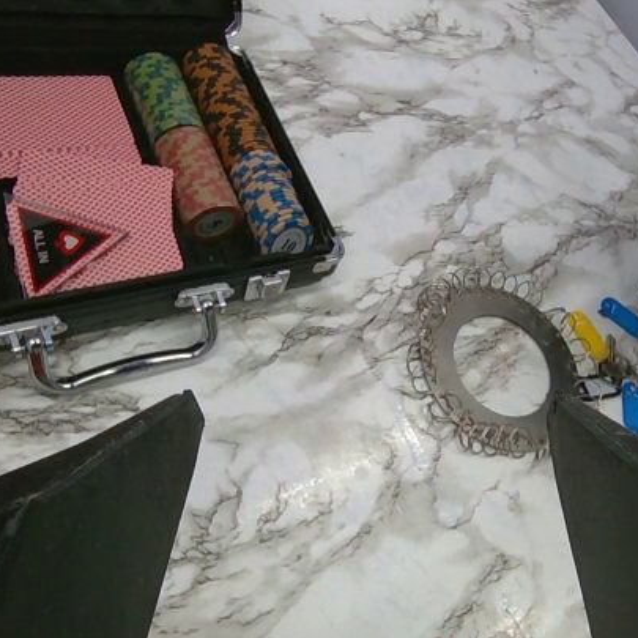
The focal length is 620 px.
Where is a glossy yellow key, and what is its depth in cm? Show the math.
Position in the image: (588, 334)
Opposite edges: (572, 312), (605, 360)
Apparent span = √((605 − 572)² + (360 − 312)²) = 58 px
Real span ≈ 4.9 cm
Distance = focal length × real span ÷ apparent span = 620 × 4.9 ÷ 58 = 52.4 cm
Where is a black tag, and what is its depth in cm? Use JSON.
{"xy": [59, 243], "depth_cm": 36.4}
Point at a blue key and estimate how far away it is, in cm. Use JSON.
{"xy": [612, 309], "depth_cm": 55.3}
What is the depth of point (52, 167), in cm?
37.5
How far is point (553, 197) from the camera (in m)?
0.60
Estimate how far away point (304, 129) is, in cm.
51.7
